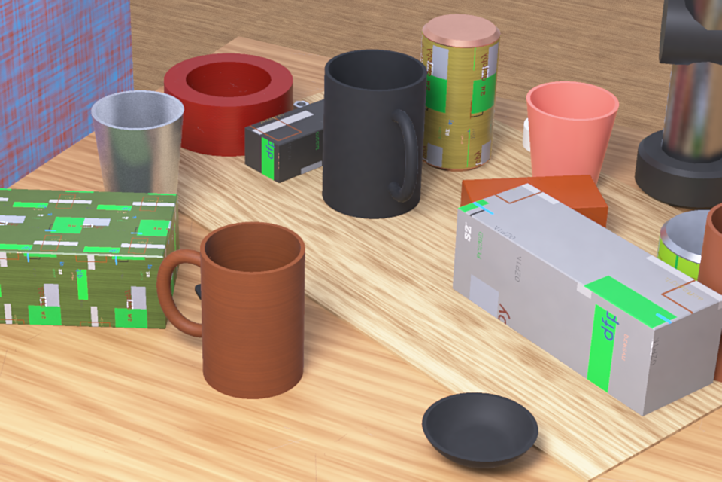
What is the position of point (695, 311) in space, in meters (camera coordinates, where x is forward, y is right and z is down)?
(1.115, 0.224, 0.047)

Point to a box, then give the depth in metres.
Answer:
(588, 297), 1.139 metres

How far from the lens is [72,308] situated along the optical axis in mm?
1203

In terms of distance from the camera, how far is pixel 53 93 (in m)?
1.664

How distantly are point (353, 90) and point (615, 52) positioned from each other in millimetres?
2521

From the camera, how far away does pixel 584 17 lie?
3914 millimetres

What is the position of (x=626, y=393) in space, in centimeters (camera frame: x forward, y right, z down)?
(113.5, 18.2, 10.4)

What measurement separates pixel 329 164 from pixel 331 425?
30.4cm

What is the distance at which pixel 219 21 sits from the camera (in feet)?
12.564

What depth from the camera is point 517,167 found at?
1446 mm

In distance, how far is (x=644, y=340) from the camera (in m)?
1.104

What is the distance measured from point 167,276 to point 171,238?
81 millimetres

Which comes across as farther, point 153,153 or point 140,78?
point 140,78

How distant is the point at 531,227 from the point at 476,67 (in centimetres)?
22.4

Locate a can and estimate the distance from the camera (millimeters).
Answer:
(459,90), 1393 millimeters

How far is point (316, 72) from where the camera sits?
1.614m

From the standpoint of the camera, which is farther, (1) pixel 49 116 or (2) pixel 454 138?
(1) pixel 49 116

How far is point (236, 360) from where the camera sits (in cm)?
112.4

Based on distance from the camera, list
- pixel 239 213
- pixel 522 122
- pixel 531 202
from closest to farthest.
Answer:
pixel 531 202 → pixel 239 213 → pixel 522 122
